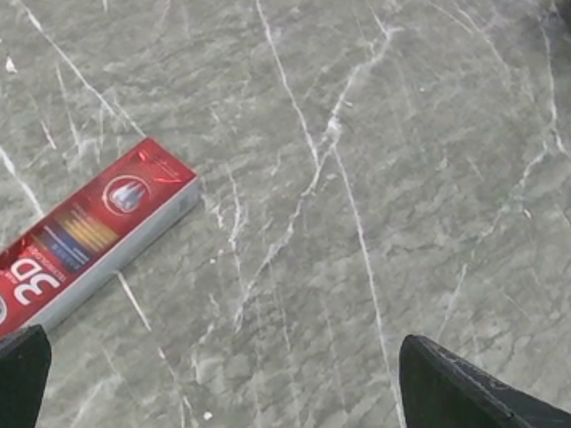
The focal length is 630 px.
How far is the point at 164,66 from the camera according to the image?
23.09 inches

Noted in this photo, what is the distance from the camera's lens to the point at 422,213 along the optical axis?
1.799 feet

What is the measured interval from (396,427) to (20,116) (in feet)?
1.31

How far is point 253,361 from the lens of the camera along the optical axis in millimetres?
458

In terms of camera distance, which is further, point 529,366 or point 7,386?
point 529,366

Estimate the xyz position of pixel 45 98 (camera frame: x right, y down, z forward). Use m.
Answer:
(-0.210, -0.100, 0.548)

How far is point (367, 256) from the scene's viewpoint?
1.701 ft

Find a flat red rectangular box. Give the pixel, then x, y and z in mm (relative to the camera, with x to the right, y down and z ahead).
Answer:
[76,240], at (-150, 19, 445)

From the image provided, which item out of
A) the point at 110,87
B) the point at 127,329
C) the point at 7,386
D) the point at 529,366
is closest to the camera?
the point at 7,386

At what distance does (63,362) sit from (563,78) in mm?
546

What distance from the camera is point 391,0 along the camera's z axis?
67.7 cm

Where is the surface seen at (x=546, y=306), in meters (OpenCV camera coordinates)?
(0.212, 0.076, 0.521)

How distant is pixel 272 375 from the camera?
0.46 meters

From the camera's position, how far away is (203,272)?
0.49m

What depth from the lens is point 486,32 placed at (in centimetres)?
67.5

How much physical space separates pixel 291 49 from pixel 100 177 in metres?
0.25

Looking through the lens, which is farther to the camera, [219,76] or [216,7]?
[216,7]

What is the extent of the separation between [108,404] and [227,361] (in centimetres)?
9.0
